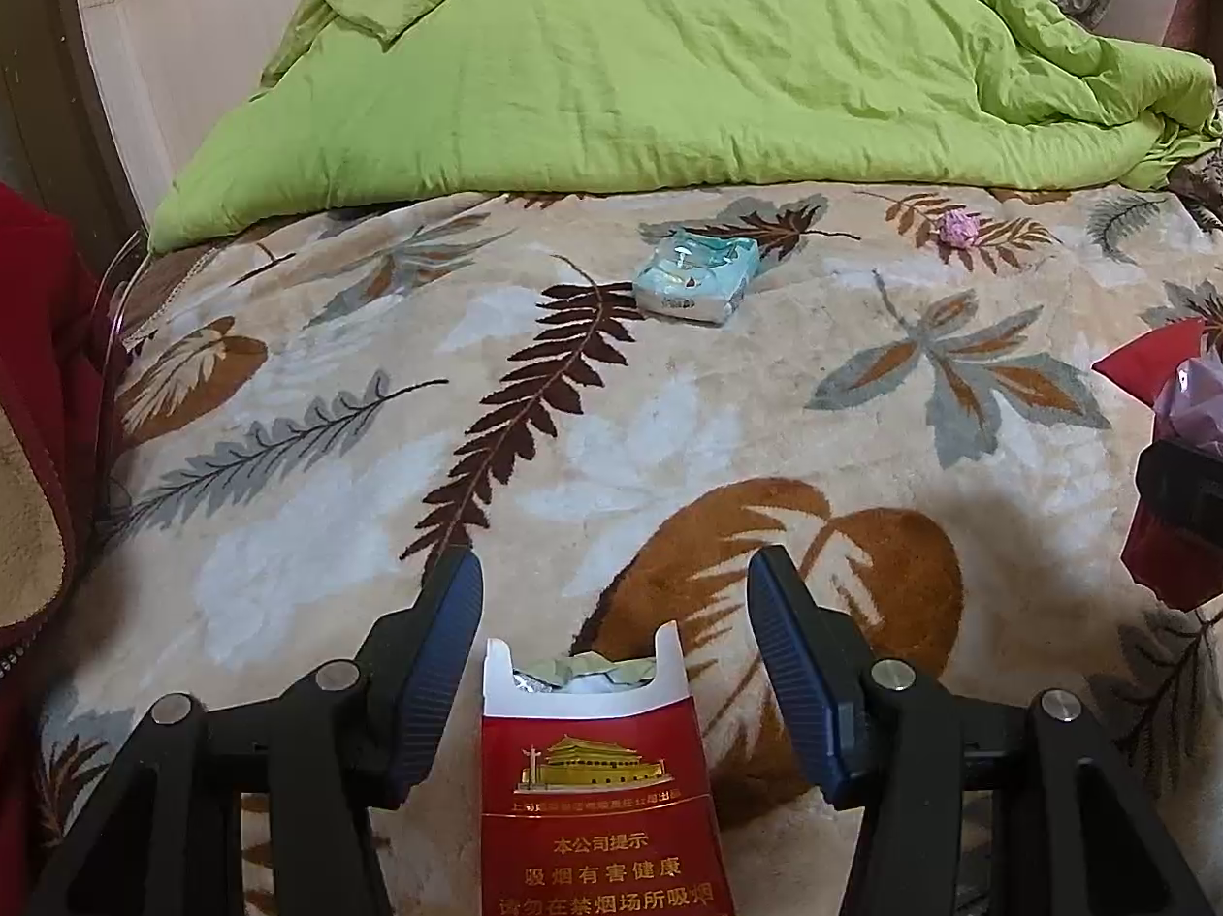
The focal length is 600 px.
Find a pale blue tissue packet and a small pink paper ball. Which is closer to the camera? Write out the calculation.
Pale blue tissue packet: at (696, 274), depth ≈ 30.8 cm
Small pink paper ball: at (958, 229), depth ≈ 34.9 cm
Comparison: 30.8 < 34.9
Closer: pale blue tissue packet
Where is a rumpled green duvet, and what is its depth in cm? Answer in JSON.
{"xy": [670, 42], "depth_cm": 48.4}
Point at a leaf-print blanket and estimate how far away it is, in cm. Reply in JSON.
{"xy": [719, 420], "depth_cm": 25.1}
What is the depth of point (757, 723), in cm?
14.3
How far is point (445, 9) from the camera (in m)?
0.47
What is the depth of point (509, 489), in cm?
22.7
